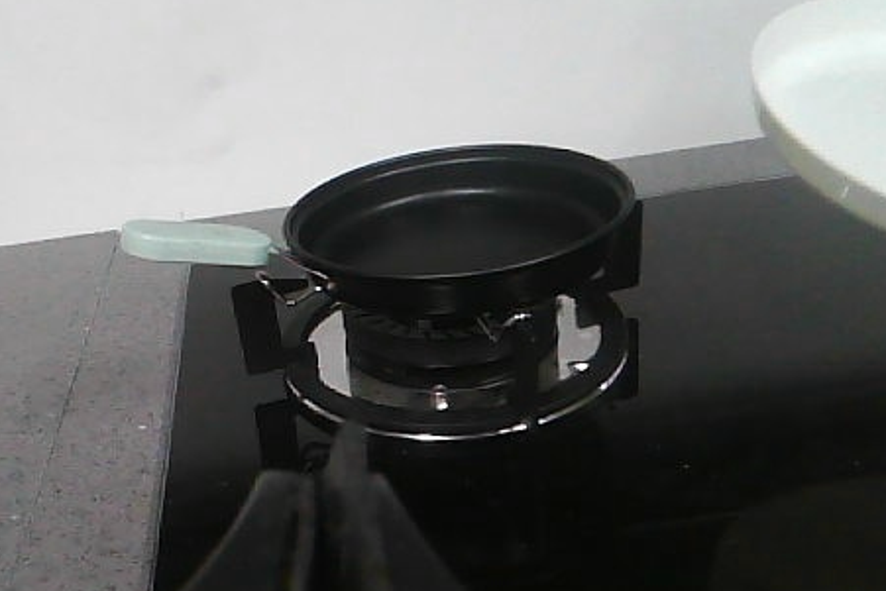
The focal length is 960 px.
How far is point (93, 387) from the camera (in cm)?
53.5
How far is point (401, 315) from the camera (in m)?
0.420
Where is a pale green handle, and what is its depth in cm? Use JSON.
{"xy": [193, 242], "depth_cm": 40.7}
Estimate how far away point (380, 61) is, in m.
0.718
